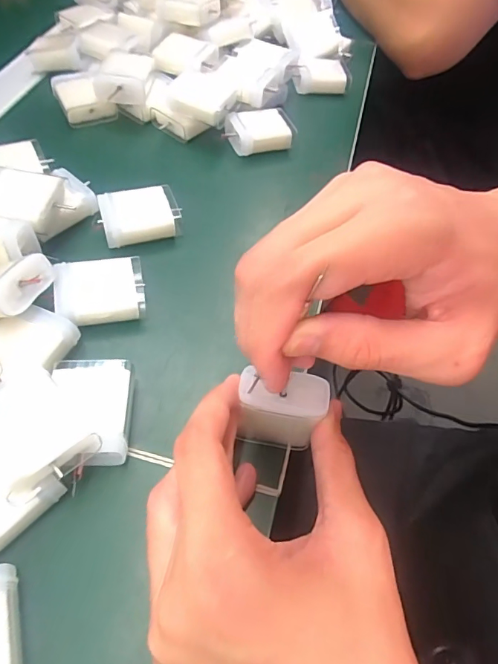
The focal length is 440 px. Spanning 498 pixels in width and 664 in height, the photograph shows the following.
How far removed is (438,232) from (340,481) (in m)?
0.11

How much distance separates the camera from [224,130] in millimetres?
376

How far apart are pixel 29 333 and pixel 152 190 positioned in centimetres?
13.7

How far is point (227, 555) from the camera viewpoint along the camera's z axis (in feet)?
0.45

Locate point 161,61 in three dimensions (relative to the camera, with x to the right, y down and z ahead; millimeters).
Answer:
(-77, -239, 391)

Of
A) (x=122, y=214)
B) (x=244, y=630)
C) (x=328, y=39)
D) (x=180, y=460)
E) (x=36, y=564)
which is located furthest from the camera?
(x=328, y=39)

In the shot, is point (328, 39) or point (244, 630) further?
point (328, 39)

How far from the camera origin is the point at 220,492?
0.15 meters

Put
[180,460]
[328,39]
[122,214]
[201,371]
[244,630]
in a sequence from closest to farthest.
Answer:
1. [244,630]
2. [180,460]
3. [201,371]
4. [122,214]
5. [328,39]

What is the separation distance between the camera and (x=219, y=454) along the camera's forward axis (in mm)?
162

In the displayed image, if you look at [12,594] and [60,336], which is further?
[60,336]

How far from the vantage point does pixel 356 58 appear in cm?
48.6

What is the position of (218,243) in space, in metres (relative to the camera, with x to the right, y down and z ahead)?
(-0.022, -0.064, 0.320)

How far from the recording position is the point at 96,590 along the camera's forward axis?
193 millimetres

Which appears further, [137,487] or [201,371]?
[201,371]

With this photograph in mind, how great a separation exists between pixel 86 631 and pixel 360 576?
0.12 meters

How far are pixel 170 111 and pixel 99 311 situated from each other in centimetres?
20.2

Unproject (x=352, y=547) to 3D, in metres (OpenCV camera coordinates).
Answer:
(0.039, 0.080, 0.165)

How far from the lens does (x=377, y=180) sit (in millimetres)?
152

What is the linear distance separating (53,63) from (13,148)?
0.446 ft

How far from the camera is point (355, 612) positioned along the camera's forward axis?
0.482 ft

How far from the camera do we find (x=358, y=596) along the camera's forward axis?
0.15 m

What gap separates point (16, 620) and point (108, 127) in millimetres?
359
